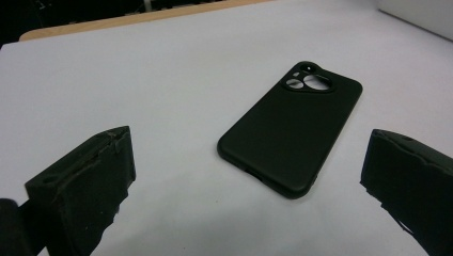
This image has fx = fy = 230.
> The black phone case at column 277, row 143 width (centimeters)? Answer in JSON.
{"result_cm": 7.5}
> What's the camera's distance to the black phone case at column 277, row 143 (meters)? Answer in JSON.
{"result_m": 0.185}
